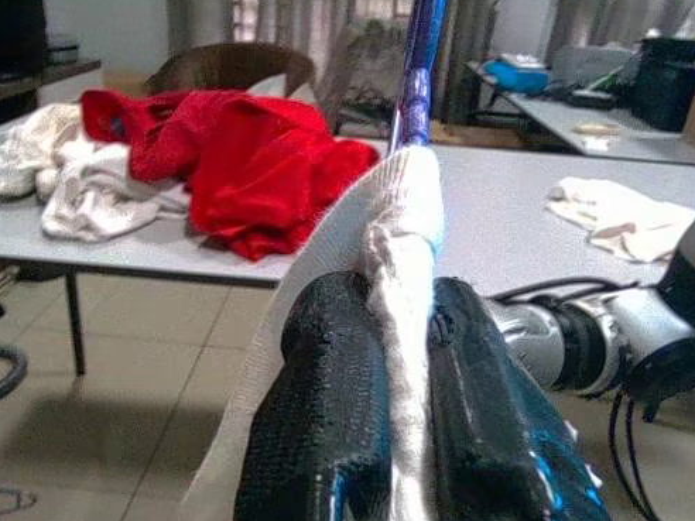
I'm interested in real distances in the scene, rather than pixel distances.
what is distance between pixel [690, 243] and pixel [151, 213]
69 cm

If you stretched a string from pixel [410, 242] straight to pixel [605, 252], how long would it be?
88 cm

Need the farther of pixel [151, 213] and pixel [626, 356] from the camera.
pixel [151, 213]

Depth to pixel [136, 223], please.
80 cm

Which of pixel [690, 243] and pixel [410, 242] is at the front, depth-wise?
pixel [410, 242]

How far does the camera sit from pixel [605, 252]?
87 cm

